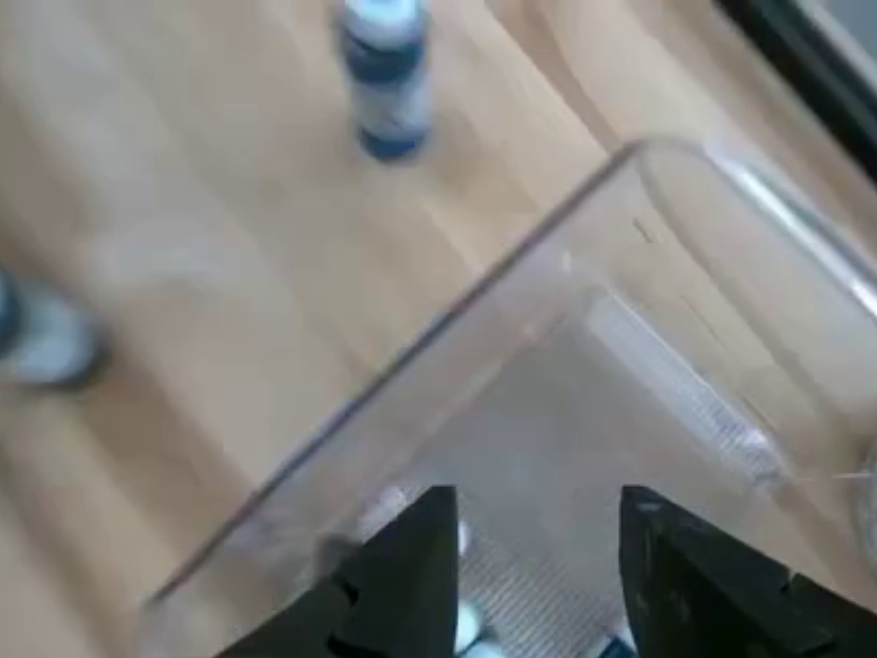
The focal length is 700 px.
The off-center distance of the small bottle at (376,33) from the gripper centerline is five centimetres to the left.
Looking down the gripper's axis, the fingertips are behind the small bottle at (376,33) by seventeen centimetres.
Looking through the wrist camera, the vertical separation between the gripper's forward line and the small bottle at (376,33) is nine centimetres up.
